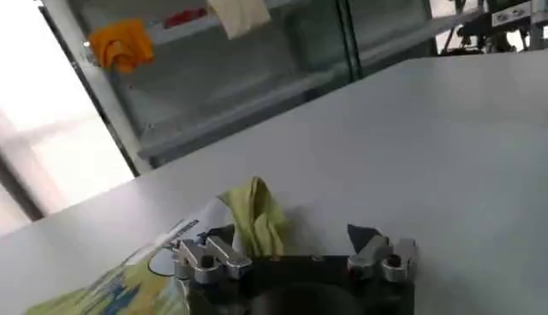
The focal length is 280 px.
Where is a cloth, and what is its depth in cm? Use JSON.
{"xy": [121, 43], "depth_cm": 95.5}
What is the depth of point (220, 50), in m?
1.429
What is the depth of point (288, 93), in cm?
123.1
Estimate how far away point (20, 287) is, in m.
0.341
